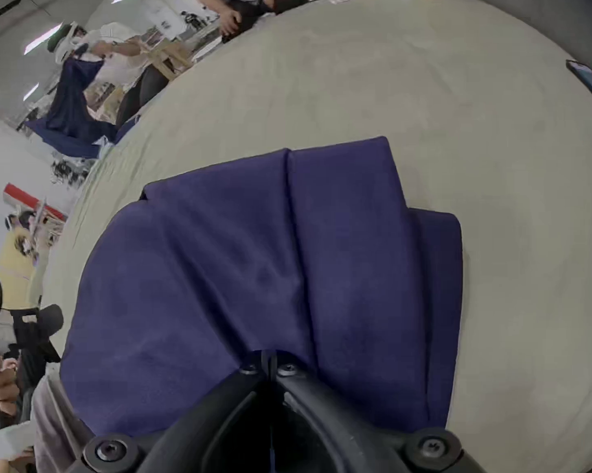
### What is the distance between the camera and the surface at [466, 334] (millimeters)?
87 millimeters.

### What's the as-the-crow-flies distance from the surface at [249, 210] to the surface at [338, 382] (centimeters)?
Somewhere around 10.2 centimeters.

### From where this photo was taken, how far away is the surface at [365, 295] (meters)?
It's 0.097 meters away.

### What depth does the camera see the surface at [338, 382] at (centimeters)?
About 8.9 centimeters from the camera.

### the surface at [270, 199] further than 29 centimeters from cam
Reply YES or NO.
NO

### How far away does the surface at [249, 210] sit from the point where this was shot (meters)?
Depth: 0.131 meters.

